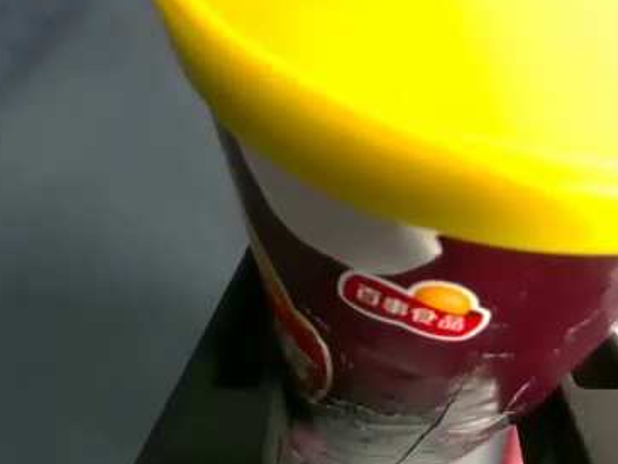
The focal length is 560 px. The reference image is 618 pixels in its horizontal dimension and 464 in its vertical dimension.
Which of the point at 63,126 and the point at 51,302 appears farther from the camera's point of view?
the point at 63,126

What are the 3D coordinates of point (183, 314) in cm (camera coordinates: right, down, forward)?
(-5.6, 3.8, 25.8)

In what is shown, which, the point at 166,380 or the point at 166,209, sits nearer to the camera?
the point at 166,380

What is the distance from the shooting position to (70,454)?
22.6 cm

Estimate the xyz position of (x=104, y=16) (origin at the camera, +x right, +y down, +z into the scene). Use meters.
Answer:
(-0.122, -0.129, 0.346)

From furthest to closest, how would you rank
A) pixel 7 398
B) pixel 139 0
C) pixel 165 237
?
pixel 139 0 → pixel 165 237 → pixel 7 398

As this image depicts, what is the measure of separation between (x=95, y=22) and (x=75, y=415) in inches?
8.98

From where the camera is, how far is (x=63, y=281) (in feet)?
0.851

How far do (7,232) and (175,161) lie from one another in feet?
0.276

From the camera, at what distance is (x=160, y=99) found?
31.9cm

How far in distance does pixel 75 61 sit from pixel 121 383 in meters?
0.187

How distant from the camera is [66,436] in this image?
229 millimetres

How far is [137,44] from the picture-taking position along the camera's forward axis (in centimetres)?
33.8

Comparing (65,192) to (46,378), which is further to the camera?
(65,192)

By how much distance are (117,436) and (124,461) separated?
0.035 feet

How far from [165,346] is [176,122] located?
126 mm

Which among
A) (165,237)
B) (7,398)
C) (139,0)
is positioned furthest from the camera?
(139,0)

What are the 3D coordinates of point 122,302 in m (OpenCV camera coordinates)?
(-0.083, 0.032, 0.258)

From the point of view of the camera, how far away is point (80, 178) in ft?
0.939

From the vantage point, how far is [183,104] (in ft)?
1.047

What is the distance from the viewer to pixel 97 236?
272mm

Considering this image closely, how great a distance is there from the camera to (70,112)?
0.306 meters

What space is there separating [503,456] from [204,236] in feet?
0.569
